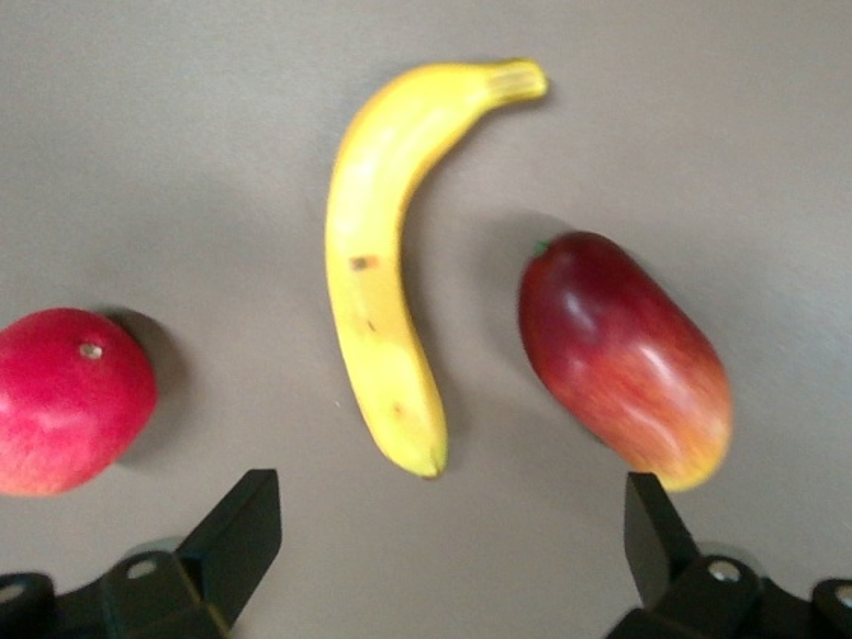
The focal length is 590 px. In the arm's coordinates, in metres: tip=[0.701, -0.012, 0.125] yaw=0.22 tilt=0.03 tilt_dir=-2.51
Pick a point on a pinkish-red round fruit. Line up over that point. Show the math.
Pinkish-red round fruit: at (68, 400)
Going straight down, the gripper lands at: (476, 383)
Offset right in the image: about -0.162 m
Offset up in the image: about 0.010 m, ignoring height (the point only appears below the landing spot because of the viewpoint)
Image right, in the arm's axes = (cos(yaw), sin(yaw)) = (cos(0.22), sin(0.22)) = (0.976, 0.218)
Image up, in the arm's axes = (-sin(yaw), cos(yaw)) = (-0.218, 0.976)
Move = offset right * image right + offset up * image up = -0.162 * (0.976, 0.218) + 0.010 * (-0.218, 0.976) = (-0.160, -0.026) m
New position = tip + move = (0.701, -0.012) + (-0.160, -0.026) = (0.541, -0.038) m
Distance to move = sqrt((-0.160)^2 + (-0.026)^2) = 0.162 m
Lined up already (within 0.02 m)? 0.162 >= 0.02, so no
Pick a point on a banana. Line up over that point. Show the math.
Banana: at (380, 261)
Going straight down, the gripper lands at: (476, 383)
Offset right in the image: about -0.037 m
Offset up in the image: about 0.063 m
Image right, in the arm's axes = (cos(yaw), sin(yaw)) = (cos(0.22), sin(0.22)) = (0.976, 0.218)
Image up, in the arm's axes = (-sin(yaw), cos(yaw)) = (-0.218, 0.976)
Move = offset right * image right + offset up * image up = -0.037 * (0.976, 0.218) + 0.063 * (-0.218, 0.976) = (-0.050, 0.053) m
New position = tip + move = (0.701, -0.012) + (-0.050, 0.053) = (0.651, 0.041) m
Distance to move = sqrt((-0.050)^2 + 0.053^2) = 0.073 m
Lined up already (within 0.02 m)? 0.073 >= 0.02, so no
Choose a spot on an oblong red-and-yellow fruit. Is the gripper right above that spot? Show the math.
Oblong red-and-yellow fruit: at (624, 355)
Going straight down, the gripper lands at: (476, 383)
Offset right in the image: about 0.060 m
Offset up in the image: about 0.026 m
Image right, in the arm's axes = (cos(yaw), sin(yaw)) = (cos(0.22), sin(0.22)) = (0.976, 0.218)
Image up, in the arm's axes = (-sin(yaw), cos(yaw)) = (-0.218, 0.976)
Move = offset right * image right + offset up * image up = 0.060 * (0.976, 0.218) + 0.026 * (-0.218, 0.976) = (0.053, 0.038) m
New position = tip + move = (0.701, -0.012) + (0.053, 0.038) = (0.754, 0.026) m
Distance to move = sqrt(0.053^2 + 0.038^2) = 0.065 m
Lined up (within 0.02 m)? 0.065 >= 0.02, so no
